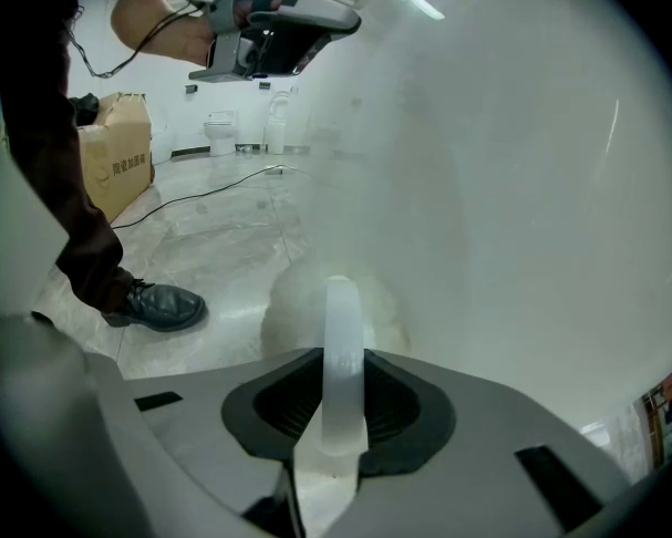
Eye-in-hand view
Could you estimate how far the spot at (234, 171) is from the camera (centimetres)? Reply in plain English. Answer: In camera coordinates, the spot at (234, 171) has a depth of 102.4 centimeters.
I'd like the distance from the camera to the spot at (280, 233). Measure in centimetres. Reply in plain English. Answer: The spot at (280, 233) is at a depth of 51.2 centimeters.
What's the camera's distance to the spot at (280, 236) (centimetres)? Reply in plain English. Answer: The depth of the spot at (280, 236) is 49.9 centimeters.
What's the depth to the spot at (238, 146) (centimetres)? Reply in plain English. Answer: From where the picture was taken, the spot at (238, 146) is about 190.9 centimeters away.
Does the spot at (309, 244) lie farther from the camera than the spot at (258, 338)? (Y/N) Answer: Y.
Can you measure the spot at (234, 171) to the spot at (309, 244) (centimetres)? Reply in plain English. Answer: The 3D distance between the spot at (234, 171) and the spot at (309, 244) comes to 106.8 centimeters.
does the spot at (282, 173) sit further than 80 centimeters away from the lens
(Y/N) Answer: Y.
Estimate, in the real 3D scene, the distance from the spot at (282, 173) to the spot at (280, 236). Measure in centimetres. Reply in plain English. Answer: Between the spot at (282, 173) and the spot at (280, 236), the distance is 83.8 centimeters.
